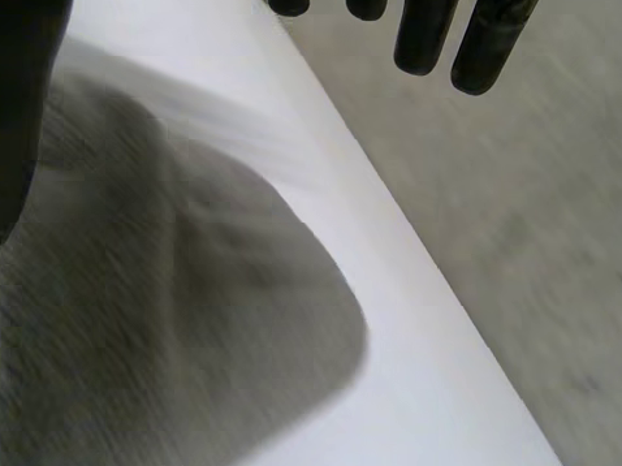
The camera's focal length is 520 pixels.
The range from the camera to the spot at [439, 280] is 0.674 m.
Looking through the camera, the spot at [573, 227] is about 0.620 m away.
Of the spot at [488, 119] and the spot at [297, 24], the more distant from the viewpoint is the spot at [297, 24].
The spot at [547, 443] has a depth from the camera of 0.614 m.
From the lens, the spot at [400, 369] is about 0.437 m away.
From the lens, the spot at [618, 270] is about 0.594 m away.
